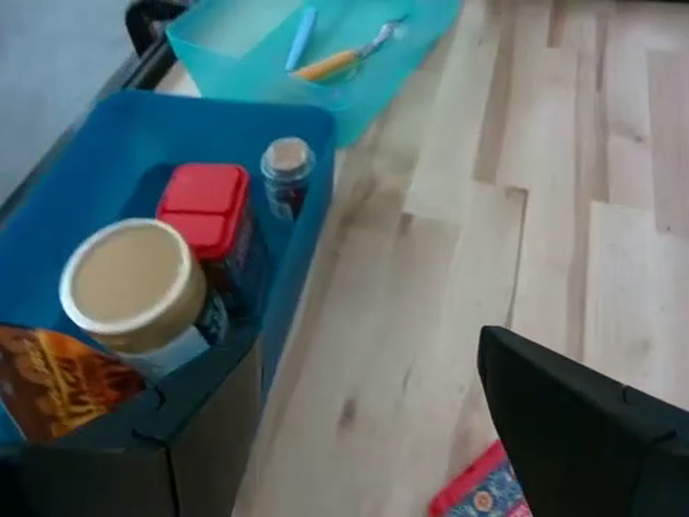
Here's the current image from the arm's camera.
How far away does the spot at pixel [125, 283] sit from the point where this was shot? Report lengths in m. A rough figure will do. Leave out the unit.
=> 0.20
what is distance of the spot at pixel [391, 240] to the camera
Report lengths in m. A rough figure will do. Leave out the unit.
=> 0.34
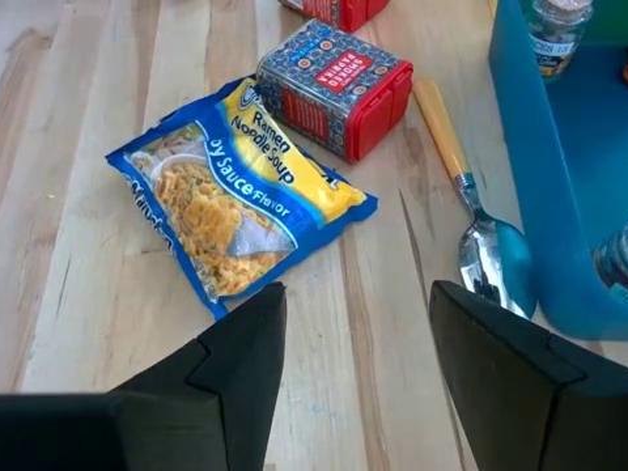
How far away does the spot at pixel [323, 187] sit from the point where this was shot? Report lengths in m. A rough figure will do. Leave out the unit.
=> 0.24
what is distance of the spot at pixel [241, 161] to the camera
Report lengths in m. A rough figure will do. Leave out the unit.
=> 0.25
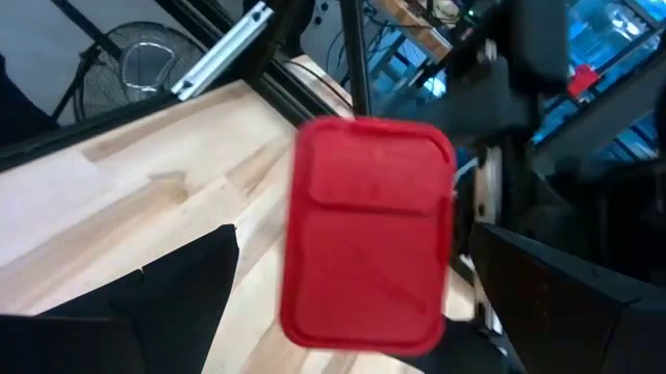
How far away does the spot at pixel [262, 127] sit from the point where this was shot? Report lengths in m. A rough figure will do. Leave out the unit.
=> 0.44
what is distance of the spot at pixel [358, 276] to the camera
Report lengths in m. A rough figure will do. Leave out the unit.
=> 0.10
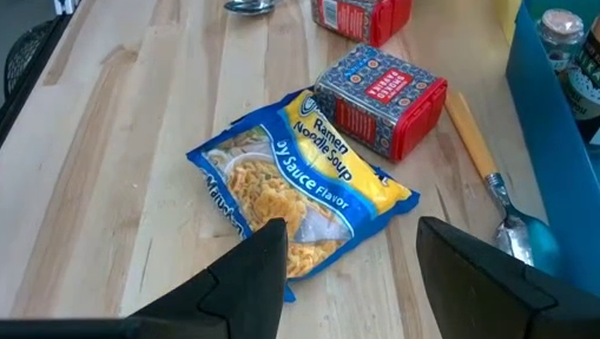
How far away does the spot at pixel [455, 276] sit from the point where this was shot? Report lengths in m. A rough figure will do. Leave out the unit.
=> 0.08
what is distance of the spot at pixel [569, 222] to the camera
Report lengths in m. A rough figure will do. Leave out the unit.
=> 0.22
